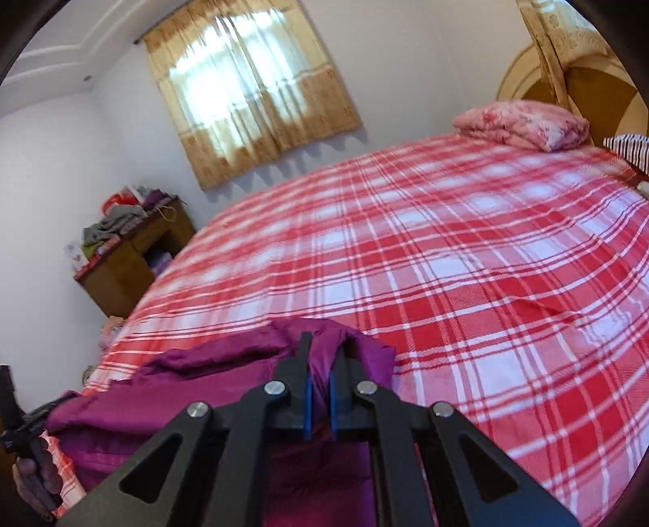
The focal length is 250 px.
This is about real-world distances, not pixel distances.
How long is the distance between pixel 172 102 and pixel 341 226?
86.16 inches

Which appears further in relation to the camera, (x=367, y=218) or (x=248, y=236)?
(x=248, y=236)

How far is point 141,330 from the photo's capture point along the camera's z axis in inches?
19.87

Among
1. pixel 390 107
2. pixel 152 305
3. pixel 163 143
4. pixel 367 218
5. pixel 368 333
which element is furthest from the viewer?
pixel 163 143

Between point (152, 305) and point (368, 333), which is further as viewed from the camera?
point (152, 305)

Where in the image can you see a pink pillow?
(523,124)

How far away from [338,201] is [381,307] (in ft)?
1.459

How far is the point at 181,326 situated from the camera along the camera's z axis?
0.455 meters

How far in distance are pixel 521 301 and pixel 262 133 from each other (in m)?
2.024

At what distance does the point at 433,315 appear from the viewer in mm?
264

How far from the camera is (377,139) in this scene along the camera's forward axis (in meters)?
1.748

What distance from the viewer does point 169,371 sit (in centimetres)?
27.3

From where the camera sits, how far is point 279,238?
61.2cm

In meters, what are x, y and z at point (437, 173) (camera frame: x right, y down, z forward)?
(0.340, -0.291, 0.592)

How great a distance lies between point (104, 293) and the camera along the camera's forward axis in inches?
54.95

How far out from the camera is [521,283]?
0.228 metres

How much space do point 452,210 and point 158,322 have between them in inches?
27.02

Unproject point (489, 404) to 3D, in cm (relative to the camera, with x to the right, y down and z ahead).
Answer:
(15.1, 11.0, 15.7)
